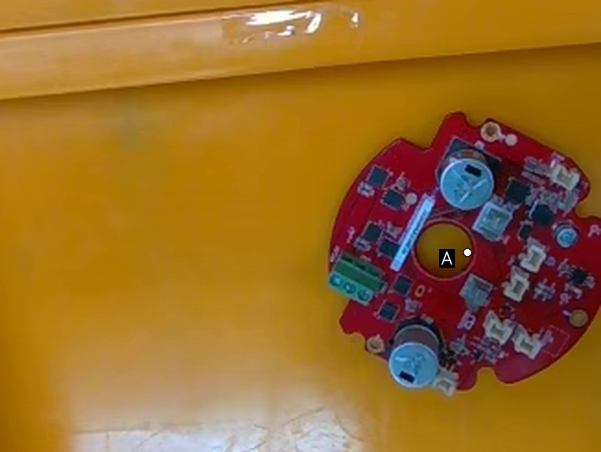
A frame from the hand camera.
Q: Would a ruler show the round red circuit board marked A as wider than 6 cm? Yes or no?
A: yes
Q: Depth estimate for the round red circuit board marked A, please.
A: 24.7 cm
